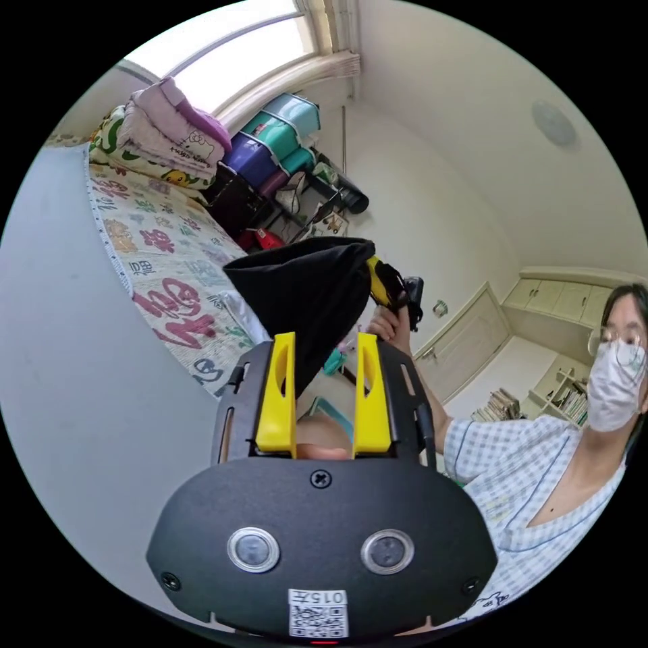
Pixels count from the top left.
Question: Find a patterned bed cover. Give the pixel, then the depth in m.
Answer: <169, 263>, 0.47 meters

